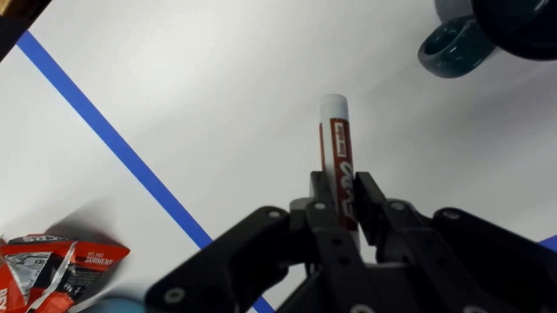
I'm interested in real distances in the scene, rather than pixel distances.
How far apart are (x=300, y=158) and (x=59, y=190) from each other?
31.8 centimetres

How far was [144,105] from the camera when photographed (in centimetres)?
35.1

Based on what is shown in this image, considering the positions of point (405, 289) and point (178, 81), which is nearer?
point (405, 289)

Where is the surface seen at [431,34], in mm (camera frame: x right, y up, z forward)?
(127, 105, 270)

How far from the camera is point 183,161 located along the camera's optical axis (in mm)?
372

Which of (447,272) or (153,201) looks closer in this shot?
(447,272)

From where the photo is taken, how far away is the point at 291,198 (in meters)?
0.370

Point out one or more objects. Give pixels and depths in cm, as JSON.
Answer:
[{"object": "red-and-white marker", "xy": [334, 143], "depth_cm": 17.0}, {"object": "red packet", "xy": [65, 269], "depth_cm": 39.2}]

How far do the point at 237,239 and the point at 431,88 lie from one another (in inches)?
10.55

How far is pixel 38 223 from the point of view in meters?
0.442

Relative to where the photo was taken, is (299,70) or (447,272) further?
(299,70)

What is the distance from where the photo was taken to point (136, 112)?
35.5cm

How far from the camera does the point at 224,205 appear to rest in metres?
0.388

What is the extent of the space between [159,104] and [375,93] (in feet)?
0.746

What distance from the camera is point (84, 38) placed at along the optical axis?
1.083 ft

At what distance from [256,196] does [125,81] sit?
191 millimetres

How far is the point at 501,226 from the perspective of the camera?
1.124 ft

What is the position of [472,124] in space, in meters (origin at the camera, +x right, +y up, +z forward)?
(0.184, 0.032, 0.309)
